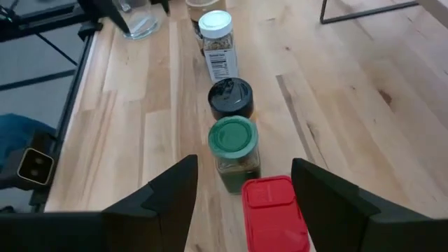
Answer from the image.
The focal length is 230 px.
dist the lid at 215,21 to the green-lidded jar at 234,133: 6.9 in
the black-lidded jar at 231,95 breadth: 1.7 in
farthest of the black-lidded jar at 231,95 and the lid at 215,21: the lid
